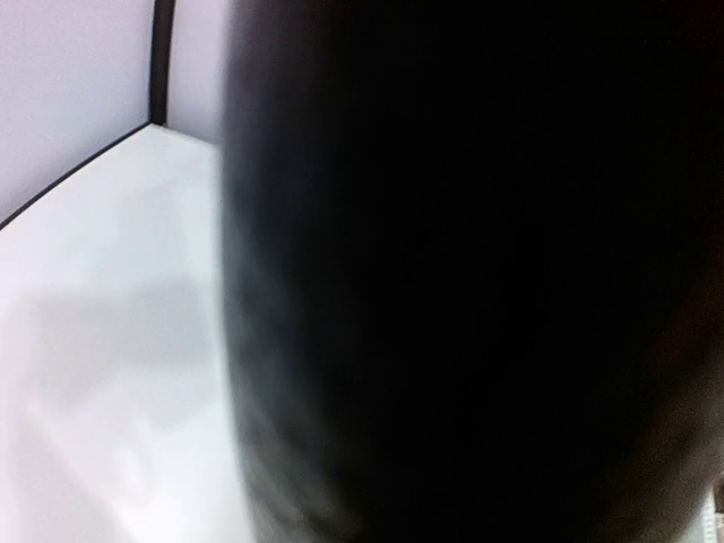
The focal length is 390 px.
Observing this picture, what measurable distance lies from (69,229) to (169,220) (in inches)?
5.82

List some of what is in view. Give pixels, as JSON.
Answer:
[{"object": "case", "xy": [475, 273]}]

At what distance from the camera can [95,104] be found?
1.755 feet

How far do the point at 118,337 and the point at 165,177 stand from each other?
0.939 feet

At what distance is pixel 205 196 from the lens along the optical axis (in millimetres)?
537

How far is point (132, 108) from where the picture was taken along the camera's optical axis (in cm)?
63.6

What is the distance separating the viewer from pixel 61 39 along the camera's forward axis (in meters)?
0.389

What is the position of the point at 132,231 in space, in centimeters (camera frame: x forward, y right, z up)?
(45.9, -29.2, 5.7)

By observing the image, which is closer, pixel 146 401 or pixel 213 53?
pixel 146 401

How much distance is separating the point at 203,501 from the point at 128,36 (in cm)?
72.3

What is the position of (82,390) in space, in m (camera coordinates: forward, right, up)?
(0.311, -0.270, -0.117)

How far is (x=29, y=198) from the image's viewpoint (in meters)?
0.469

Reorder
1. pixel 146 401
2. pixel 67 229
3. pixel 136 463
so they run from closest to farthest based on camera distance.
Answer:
1. pixel 136 463
2. pixel 146 401
3. pixel 67 229

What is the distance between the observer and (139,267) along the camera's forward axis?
0.427 meters

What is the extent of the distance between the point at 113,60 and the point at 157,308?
18.82 inches

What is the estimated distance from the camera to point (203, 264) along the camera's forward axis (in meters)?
0.459

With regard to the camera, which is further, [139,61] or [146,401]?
[139,61]

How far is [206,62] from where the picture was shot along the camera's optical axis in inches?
24.60
